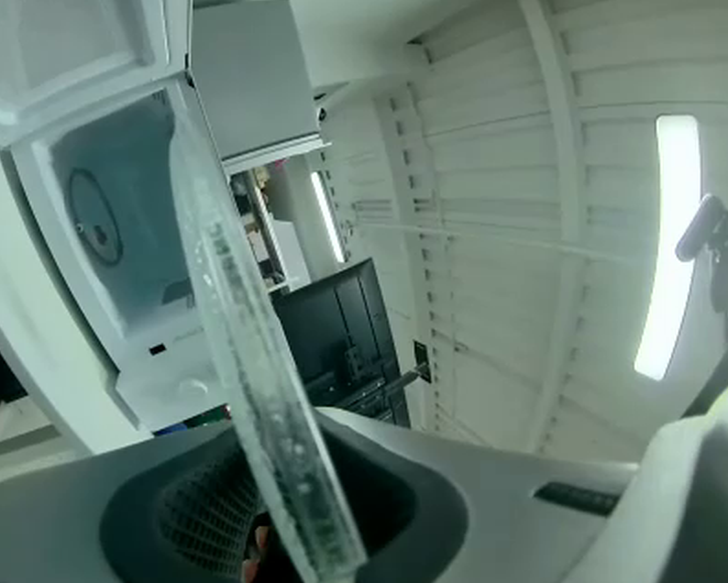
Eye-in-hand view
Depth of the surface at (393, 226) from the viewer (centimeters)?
284.5 centimeters.
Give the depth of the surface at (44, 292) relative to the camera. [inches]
7.1 inches.
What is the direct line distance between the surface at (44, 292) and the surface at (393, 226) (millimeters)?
2824 millimeters.
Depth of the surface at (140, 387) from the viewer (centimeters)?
27.8 centimeters.
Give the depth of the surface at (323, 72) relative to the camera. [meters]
1.297 meters.
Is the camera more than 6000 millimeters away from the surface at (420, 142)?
No.
